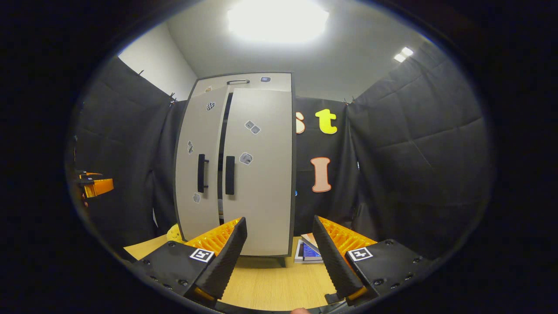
- camera depth of the cabinet at (257, 174): 20 in.
- camera depth of the spot at pixel (264, 85): 22 in.
- camera depth of the spot at pixel (205, 237): 3 in.
- camera depth of the spot at pixel (201, 111): 20 in.
- camera depth of the spot at pixel (166, 122): 33 in.
